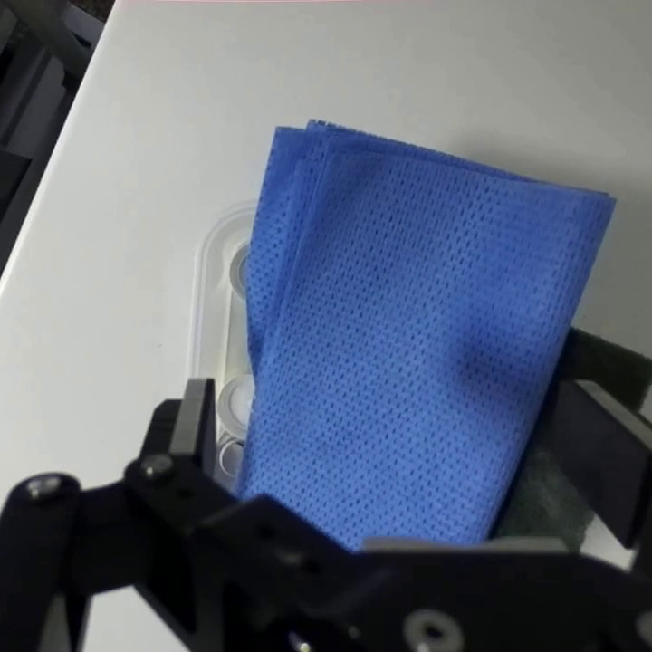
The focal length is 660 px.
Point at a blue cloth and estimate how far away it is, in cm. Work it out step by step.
Pixel: (423, 252)
Opposite edges: (248, 312), (546, 388)
Span in pixels = sqrt((546 - 248)^2 + (388 - 312)^2) = 308 px
Actual span ≈ 11.9 cm
Depth = focal length * actual span / span in pixels = 660 * 11.9 / 308 = 25.5 cm
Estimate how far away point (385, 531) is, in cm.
25.9
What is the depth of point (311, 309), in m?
0.265
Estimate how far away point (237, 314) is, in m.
0.314
